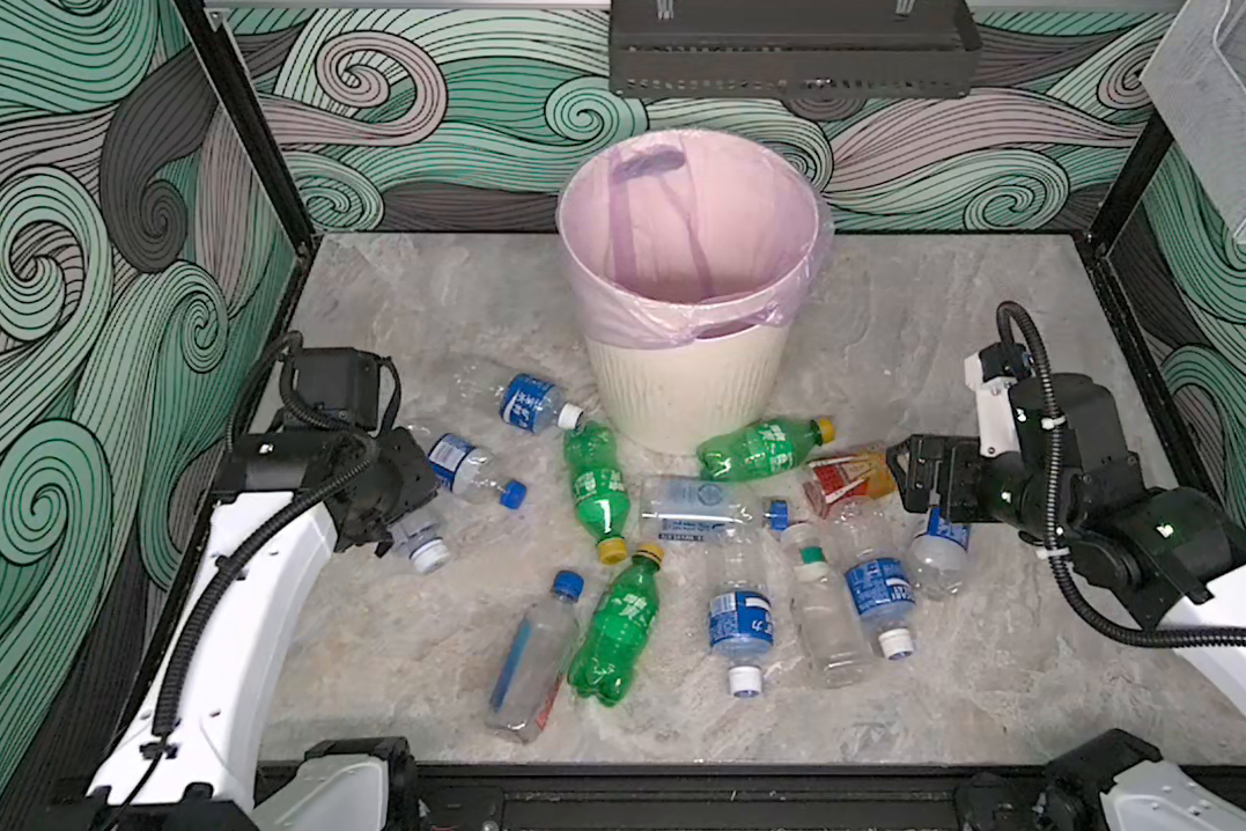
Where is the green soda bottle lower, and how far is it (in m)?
(623, 624), 0.812 m
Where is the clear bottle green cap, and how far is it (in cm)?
(831, 635), 86.9 cm
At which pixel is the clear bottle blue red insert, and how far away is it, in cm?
(530, 675), 84.1 cm
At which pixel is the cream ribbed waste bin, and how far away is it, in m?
(666, 401), 0.905 m
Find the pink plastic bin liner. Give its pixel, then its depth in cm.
(669, 237), 102.3 cm
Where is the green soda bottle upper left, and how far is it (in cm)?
(589, 445), 98.3 cm
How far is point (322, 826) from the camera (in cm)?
55.0
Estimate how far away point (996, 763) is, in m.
0.794
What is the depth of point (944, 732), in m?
0.807
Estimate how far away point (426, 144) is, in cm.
115.2
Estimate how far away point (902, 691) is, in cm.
83.2
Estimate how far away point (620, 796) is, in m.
0.782
